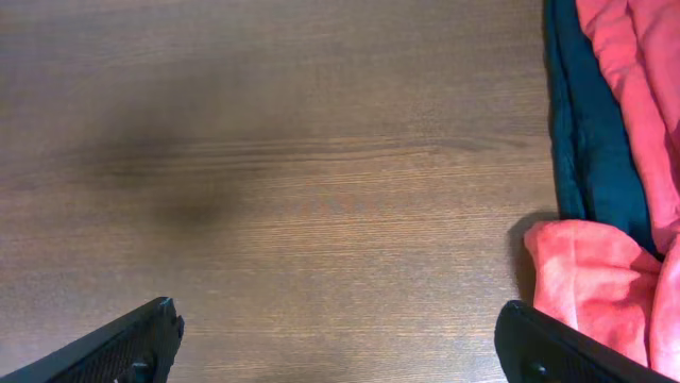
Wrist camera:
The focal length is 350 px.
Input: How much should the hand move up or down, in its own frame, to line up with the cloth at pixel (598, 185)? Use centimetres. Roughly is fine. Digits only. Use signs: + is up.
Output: -6
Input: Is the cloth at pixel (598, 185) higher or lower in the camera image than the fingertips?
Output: higher
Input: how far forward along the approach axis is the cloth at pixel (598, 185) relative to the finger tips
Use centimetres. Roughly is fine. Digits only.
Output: 22
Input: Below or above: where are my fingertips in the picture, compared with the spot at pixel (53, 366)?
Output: above
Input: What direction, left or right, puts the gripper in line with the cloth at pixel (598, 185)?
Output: right
